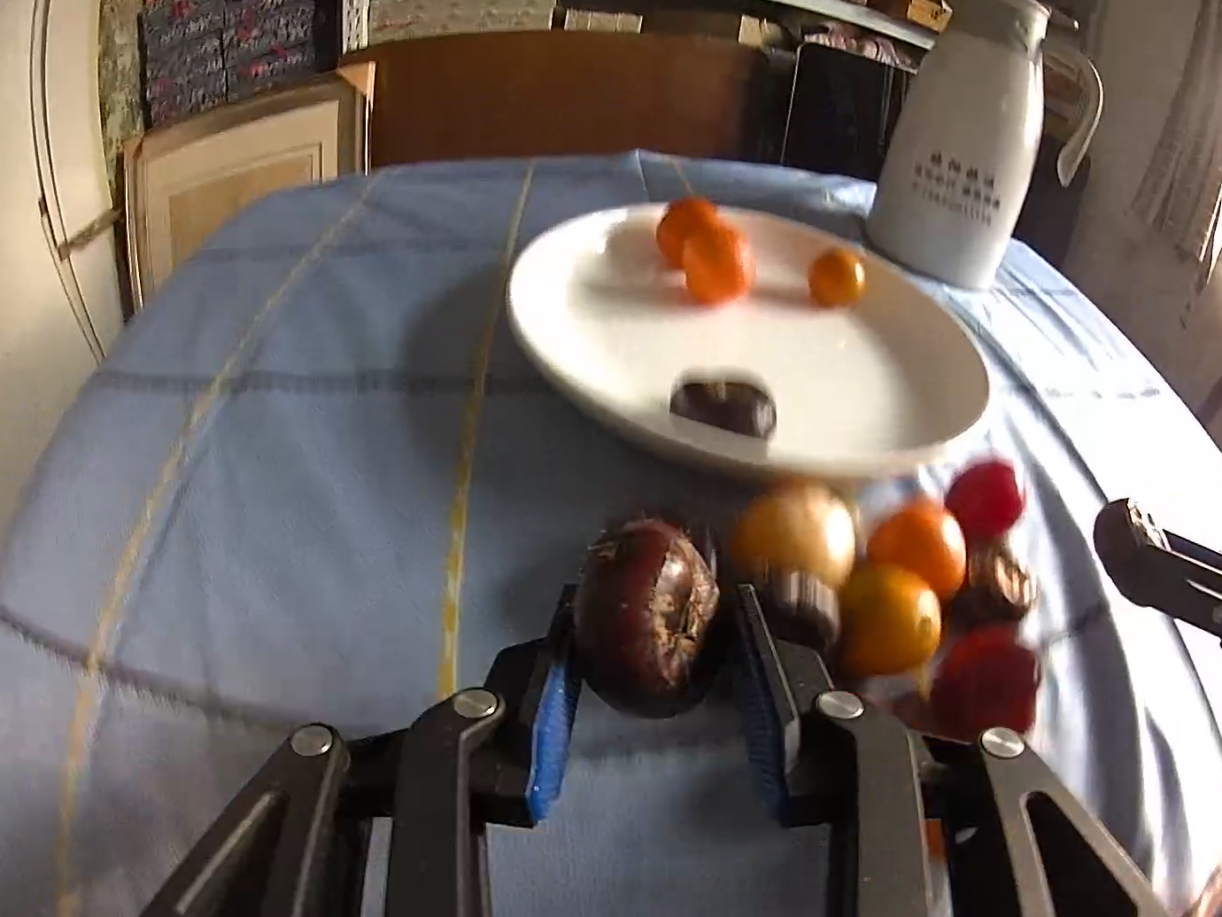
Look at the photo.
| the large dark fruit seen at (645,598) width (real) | 1.0 inches |
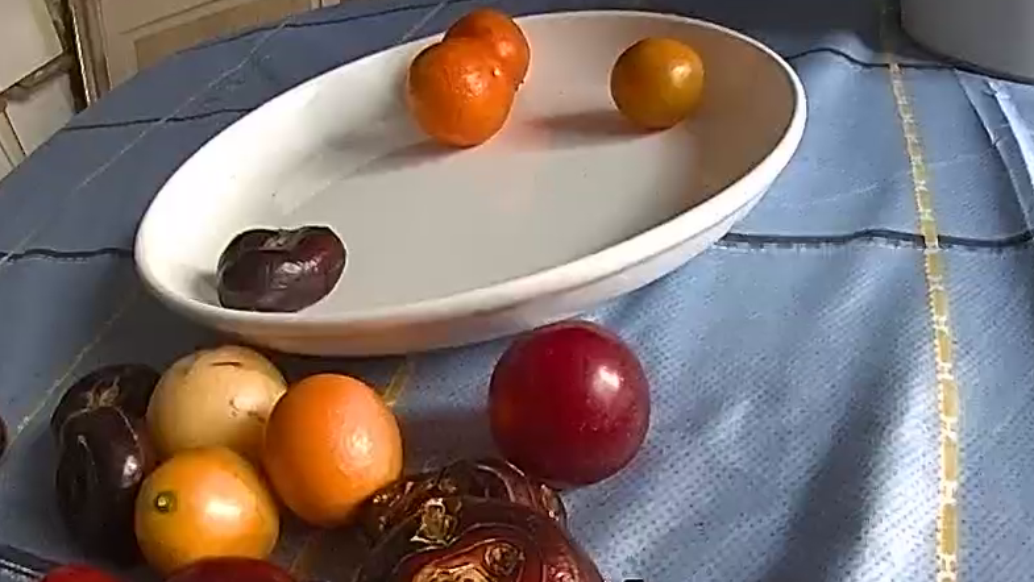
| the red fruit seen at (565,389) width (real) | 1.5 inches |
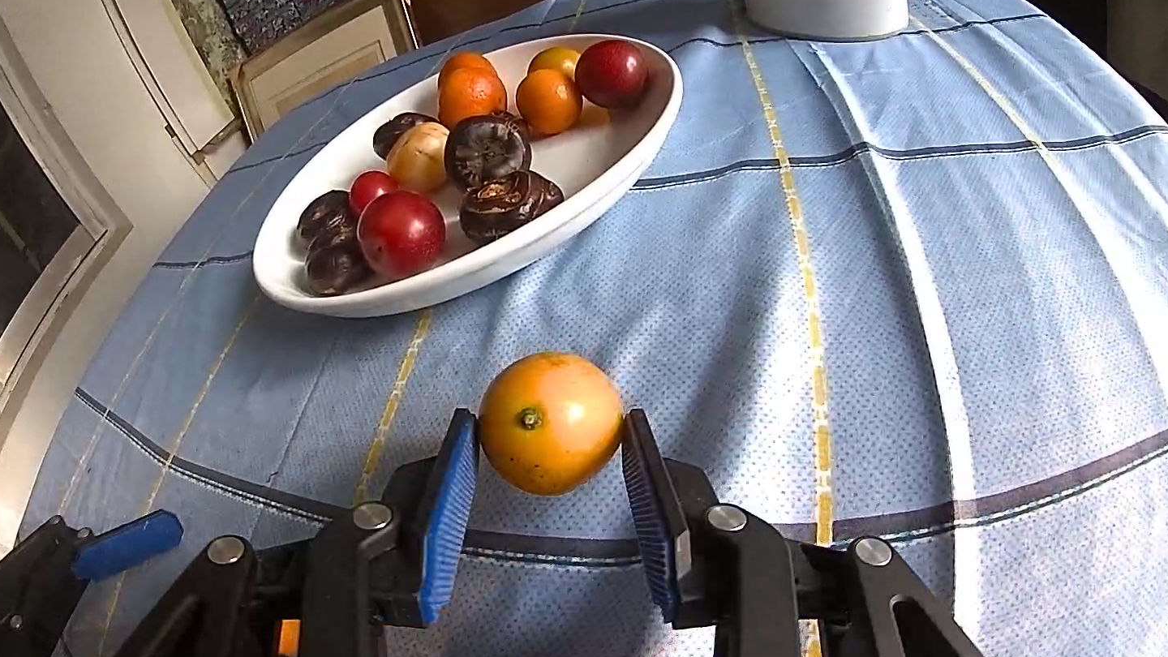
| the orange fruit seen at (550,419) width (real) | 1.4 inches |
